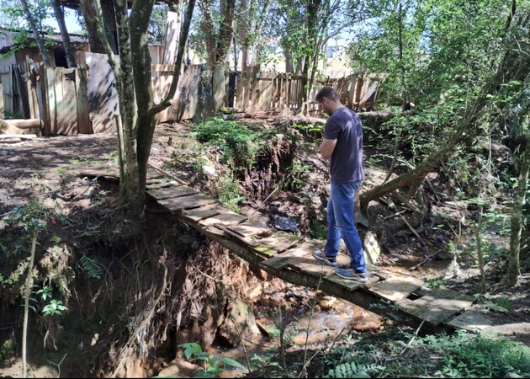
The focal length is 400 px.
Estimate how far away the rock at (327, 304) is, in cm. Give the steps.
Endpoints: (318, 302), (335, 302)
True size ≈ 27.3 cm
Apparent size = 335 − 318 = 17 px
Distance = focal length × true size ÷ apparent size = 400 × 27.3 ÷ 17 = 642.4 cm
